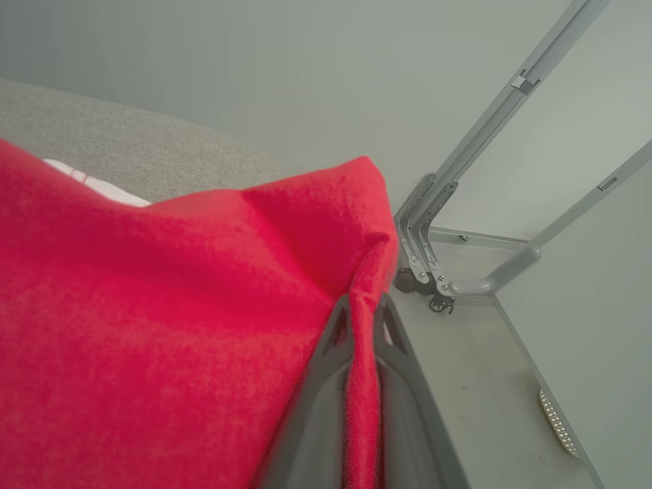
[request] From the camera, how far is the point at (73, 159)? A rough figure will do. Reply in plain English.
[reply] Its depth is about 8 inches.
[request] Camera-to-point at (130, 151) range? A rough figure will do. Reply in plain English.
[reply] I'd estimate 10 inches.
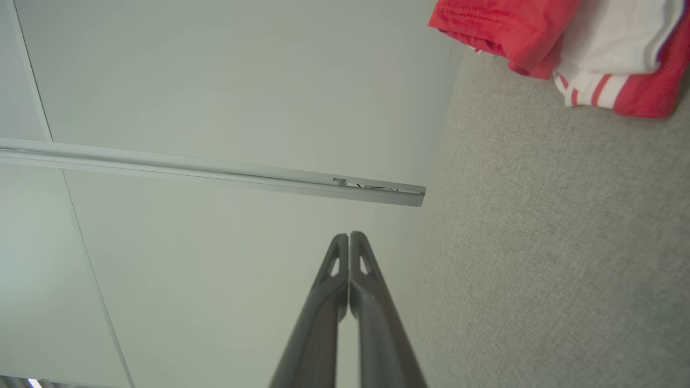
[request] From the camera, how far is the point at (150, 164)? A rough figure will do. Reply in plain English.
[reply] Its depth is about 28 inches.
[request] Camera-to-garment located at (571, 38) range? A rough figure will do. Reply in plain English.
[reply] I'd estimate 7 inches.
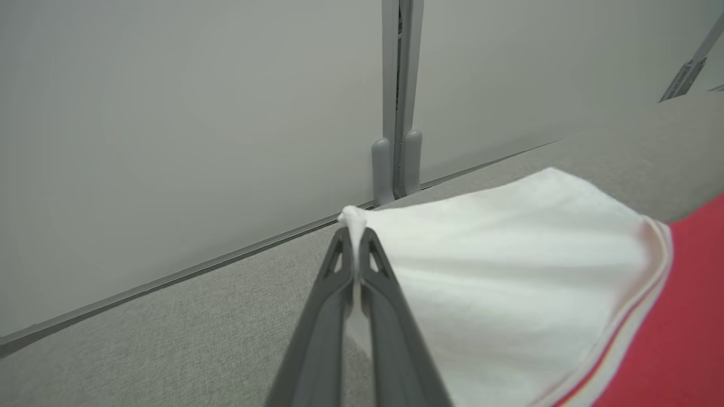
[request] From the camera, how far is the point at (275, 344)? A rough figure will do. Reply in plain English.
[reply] Its depth is about 7 inches.
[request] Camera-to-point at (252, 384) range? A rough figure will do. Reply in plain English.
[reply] I'd estimate 6 inches.
